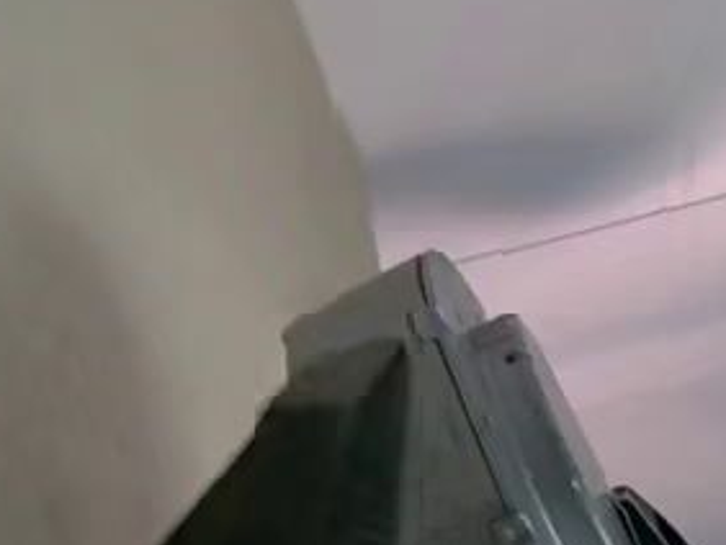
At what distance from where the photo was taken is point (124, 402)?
26.3 cm

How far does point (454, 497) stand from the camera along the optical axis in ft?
0.393

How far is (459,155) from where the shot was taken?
2.842 feet

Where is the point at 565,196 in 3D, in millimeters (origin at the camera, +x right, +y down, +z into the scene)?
(181, -67, 887)

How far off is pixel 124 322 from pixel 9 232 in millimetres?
53

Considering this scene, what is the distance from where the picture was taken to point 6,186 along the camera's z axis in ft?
0.793

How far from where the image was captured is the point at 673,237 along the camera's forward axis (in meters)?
0.908

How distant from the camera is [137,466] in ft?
0.845

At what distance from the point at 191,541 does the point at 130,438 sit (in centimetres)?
19.4

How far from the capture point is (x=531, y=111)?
0.836 meters

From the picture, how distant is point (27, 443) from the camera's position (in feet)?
0.703

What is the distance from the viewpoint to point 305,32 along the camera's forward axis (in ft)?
2.594

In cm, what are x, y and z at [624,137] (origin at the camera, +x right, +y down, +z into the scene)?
(22.4, -11.5, 84.5)

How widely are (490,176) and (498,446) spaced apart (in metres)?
0.770

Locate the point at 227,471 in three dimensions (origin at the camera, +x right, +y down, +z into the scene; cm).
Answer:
(-1.0, 1.5, 7.8)

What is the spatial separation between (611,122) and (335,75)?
231mm
